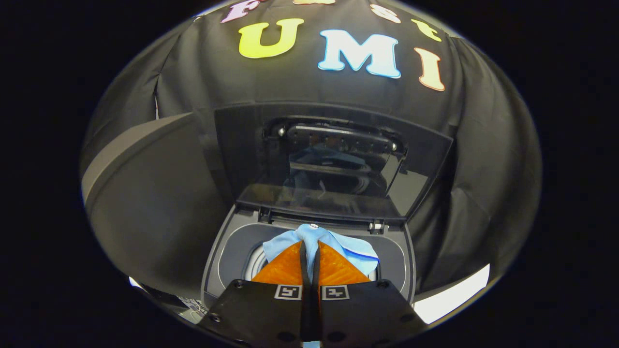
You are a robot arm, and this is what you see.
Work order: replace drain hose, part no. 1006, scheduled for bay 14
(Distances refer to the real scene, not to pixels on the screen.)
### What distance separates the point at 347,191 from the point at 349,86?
~55.7 centimetres.

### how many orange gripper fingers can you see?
There are two orange gripper fingers.

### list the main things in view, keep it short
open-lidded machine, blue cloth, orange gripper fingers, black curtain, colored letters

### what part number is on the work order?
The part number is 1006.

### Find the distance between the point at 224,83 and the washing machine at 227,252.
~78.3 centimetres.

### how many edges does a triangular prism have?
nine

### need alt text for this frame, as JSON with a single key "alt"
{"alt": "Fisheye view of a gripper reaching toward light blue cloth in an open top-loading machine, with a dark curtain behind"}

